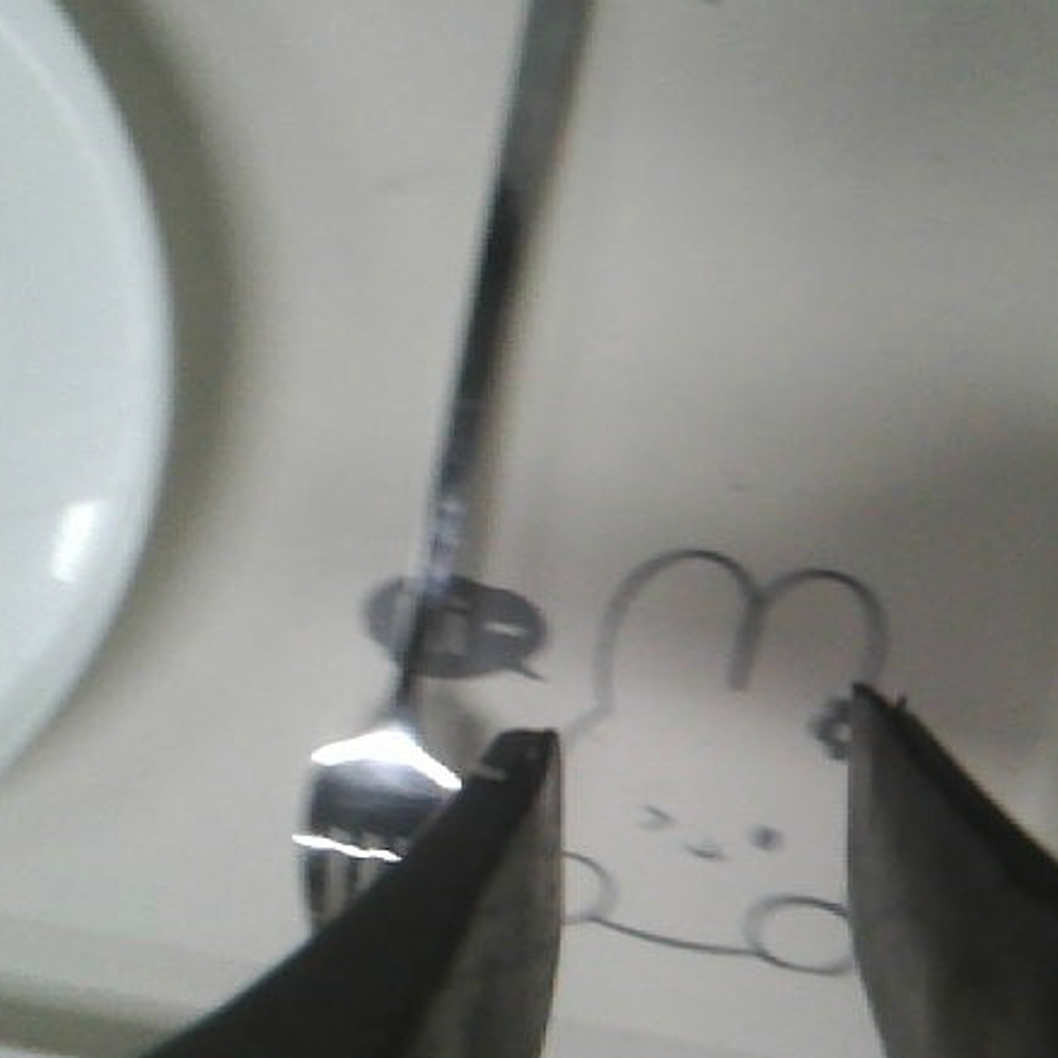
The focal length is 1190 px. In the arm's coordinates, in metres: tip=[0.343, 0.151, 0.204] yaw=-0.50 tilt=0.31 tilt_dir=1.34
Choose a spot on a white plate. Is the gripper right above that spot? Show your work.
White plate: pixel (47, 303)
Spot straight below the gripper: (760, 638)
Gap right in the image ≈ -0.115 m
Gap up in the image ≈ 0.060 m
Image right, in the arm's axes = (cos(yaw), sin(yaw)) = (cos(-0.50), sin(-0.50)) = (0.878, -0.479)
Image up, in the arm's axes = (-sin(yaw), cos(yaw)) = (0.479, 0.878)
Move = gap right × image right + gap up × image up = -0.115 × (0.878, -0.479) + 0.060 × (0.479, 0.878) = (-0.072, 0.108) m
Target = tip + move = (0.343, 0.151) + (-0.072, 0.108) = (0.271, 0.259) m
Length of the move = √((-0.072)² + 0.108²) = 0.130 m
Lined up (within 0.02 m)? 0.130 ≥ 0.02, so no
